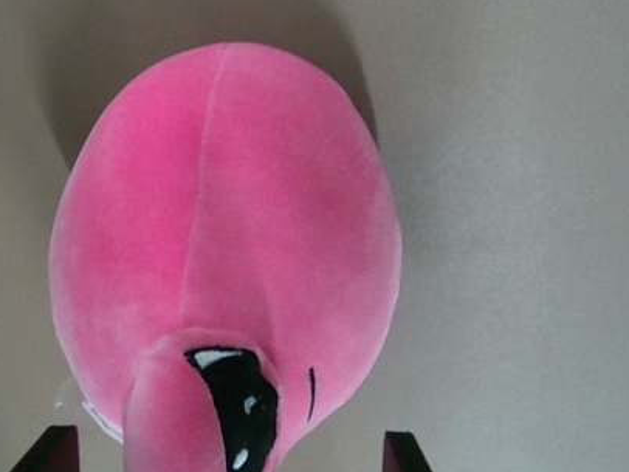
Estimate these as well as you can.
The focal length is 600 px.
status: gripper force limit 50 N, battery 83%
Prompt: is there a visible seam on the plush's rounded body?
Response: yes, there is

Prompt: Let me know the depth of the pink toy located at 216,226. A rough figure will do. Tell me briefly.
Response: Approximately 18 centimetres.

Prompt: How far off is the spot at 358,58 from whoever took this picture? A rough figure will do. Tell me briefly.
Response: 26 centimetres from the camera.

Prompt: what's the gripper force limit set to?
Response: 50 N

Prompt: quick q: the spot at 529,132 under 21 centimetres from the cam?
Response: no

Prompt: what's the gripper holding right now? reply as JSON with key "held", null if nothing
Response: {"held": null}

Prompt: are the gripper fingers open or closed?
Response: open

